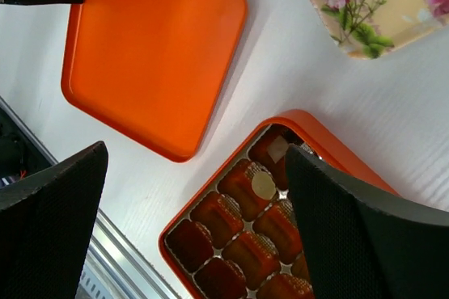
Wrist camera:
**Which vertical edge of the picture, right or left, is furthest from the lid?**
right

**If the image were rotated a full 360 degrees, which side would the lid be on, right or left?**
left

